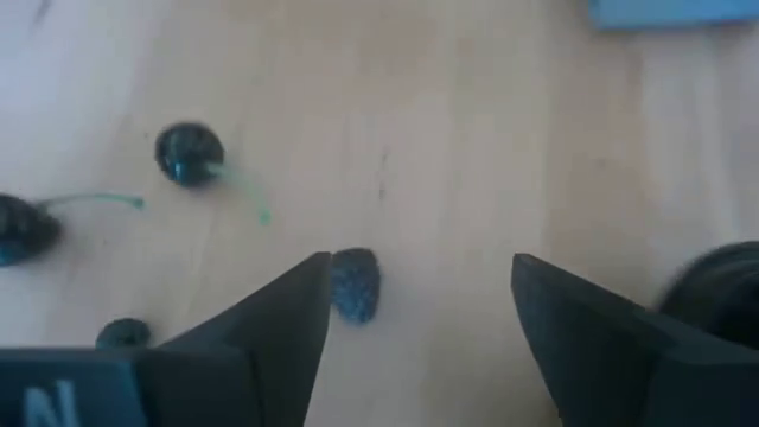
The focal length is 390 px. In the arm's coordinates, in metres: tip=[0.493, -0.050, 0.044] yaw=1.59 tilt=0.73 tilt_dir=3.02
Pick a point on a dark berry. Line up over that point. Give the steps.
Dark berry: at (355, 285)
Where the gripper would land: (392, 301)
Gap right in the picture ≈ -0.015 m
Gap up in the picture ≈ 0.003 m
Picture right, in the arm's axes = (cos(yaw), sin(yaw)) = (cos(1.59), sin(1.59)) = (-0.019, 1.000)
Picture up, in the arm's axes = (-sin(yaw), cos(yaw)) = (-1.000, -0.019)
Move = gap right × picture right + gap up × picture up = -0.015 × (-0.019, 1.000) + 0.003 × (-1.000, -0.019) = (-0.003, -0.015) m
New position = tip + move = (0.493, -0.050) + (-0.003, -0.015) = (0.490, -0.065) m
Length of the move = √((-0.003)² + (-0.015)²) = 0.015 m
Lined up to begin with (within 0.02 m)? 0.015 < 0.02, so yes
